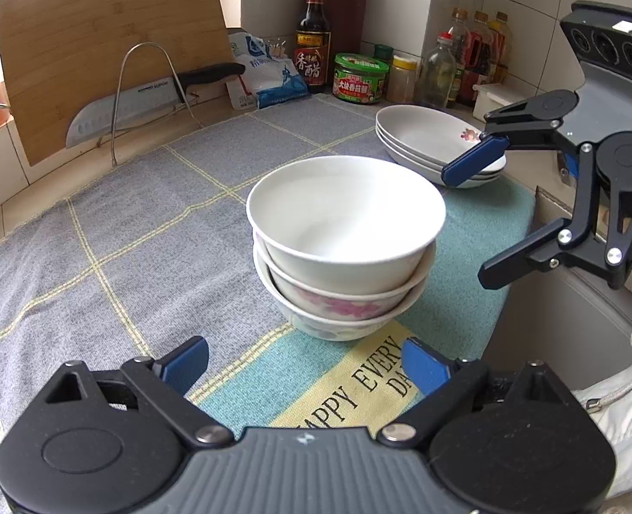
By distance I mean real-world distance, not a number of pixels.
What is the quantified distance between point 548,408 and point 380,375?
0.146 meters

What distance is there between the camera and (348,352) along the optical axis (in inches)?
8.12

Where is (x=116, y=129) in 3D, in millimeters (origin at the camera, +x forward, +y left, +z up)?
(340, 263, 170)

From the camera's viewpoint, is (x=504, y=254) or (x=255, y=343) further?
(x=255, y=343)

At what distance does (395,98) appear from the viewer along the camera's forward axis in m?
0.570

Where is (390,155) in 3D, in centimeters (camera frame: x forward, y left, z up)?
(37.5, -9.2, 12.6)

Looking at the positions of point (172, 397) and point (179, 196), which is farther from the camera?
point (179, 196)

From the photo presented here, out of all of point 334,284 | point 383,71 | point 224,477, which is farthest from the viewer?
point 383,71

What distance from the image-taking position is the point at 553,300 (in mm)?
521

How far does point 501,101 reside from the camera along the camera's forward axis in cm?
52.4

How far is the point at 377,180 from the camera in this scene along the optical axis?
213 mm

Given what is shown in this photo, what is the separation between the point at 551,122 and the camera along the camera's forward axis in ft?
0.488

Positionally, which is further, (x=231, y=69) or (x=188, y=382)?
(x=231, y=69)

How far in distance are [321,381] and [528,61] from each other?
1.027m

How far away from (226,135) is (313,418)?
1.229ft

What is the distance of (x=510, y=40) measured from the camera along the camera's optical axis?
2.006ft

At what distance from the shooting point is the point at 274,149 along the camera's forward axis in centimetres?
38.8

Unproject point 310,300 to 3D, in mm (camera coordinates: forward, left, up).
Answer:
(158, 3, -21)

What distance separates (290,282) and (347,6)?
24.06 inches

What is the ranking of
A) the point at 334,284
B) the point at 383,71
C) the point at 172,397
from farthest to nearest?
the point at 383,71 > the point at 334,284 > the point at 172,397

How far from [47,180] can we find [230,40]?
366 mm

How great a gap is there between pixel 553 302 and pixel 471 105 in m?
0.494

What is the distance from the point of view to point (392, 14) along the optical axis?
50.9 centimetres
